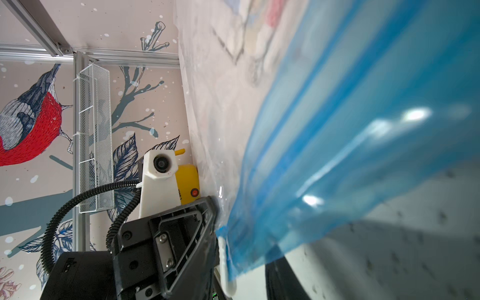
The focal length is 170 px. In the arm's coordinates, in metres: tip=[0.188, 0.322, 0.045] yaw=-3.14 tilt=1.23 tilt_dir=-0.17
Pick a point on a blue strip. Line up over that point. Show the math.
Blue strip: pixel (407, 9)
Spot straight below the gripper: (291, 228)
Error right in the image ≈ 0.039 m
Error up in the image ≈ 0.095 m
Image right, in the arm's axes = (cos(yaw), sin(yaw)) = (cos(-3.14), sin(-3.14)) = (-1.000, -0.002)
Image up, in the arm's axes = (-sin(yaw), cos(yaw)) = (0.002, -1.000)
Move = error right × image right + error up × image up = 0.039 × (-1.000, -0.002) + 0.095 × (0.002, -1.000) = (-0.039, -0.095) m
New position = tip + move = (0.188, 0.322) + (-0.039, -0.095) = (0.149, 0.227) m
Distance to move = √((-0.039)² + (-0.095)²) = 0.103 m
Lined up already (within 0.02 m)? 0.103 ≥ 0.02, so no
